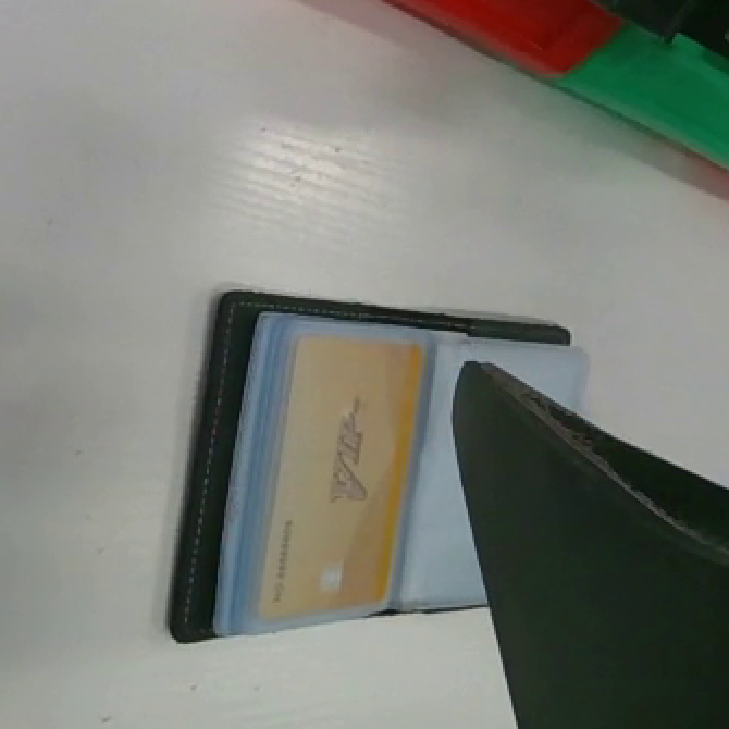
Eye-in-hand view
<question>In the photo, does the gold credit card lie right or left of the green tray at (653, 81)?</question>
<answer>Left.</answer>
<question>Is the card holder at (244, 305) to the right of the green tray at (653, 81) or to the left of it, in the image?</question>
<answer>Left.</answer>
<question>which way does the green tray at (653, 81) move in the image to get to the gold credit card, up or down?</question>
<answer>Down.</answer>
